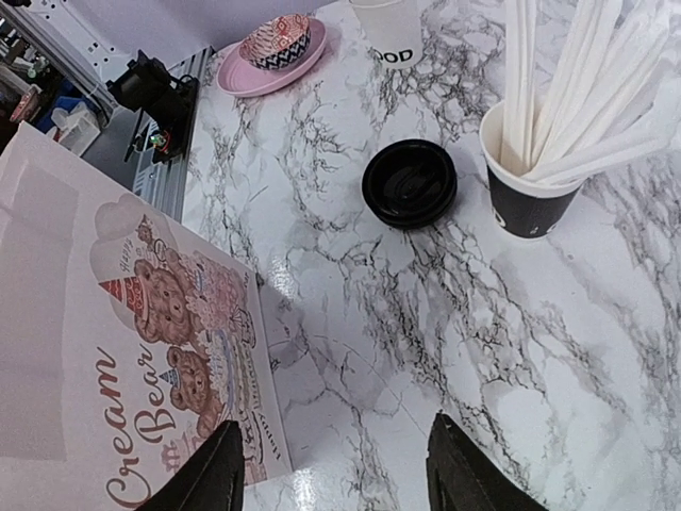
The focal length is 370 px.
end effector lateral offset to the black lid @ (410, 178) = right 8 centimetres
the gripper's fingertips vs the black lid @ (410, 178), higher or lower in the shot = lower
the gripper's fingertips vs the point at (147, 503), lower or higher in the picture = higher
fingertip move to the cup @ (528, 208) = right 14 centimetres, then up 1 centimetre, then forward 17 centimetres
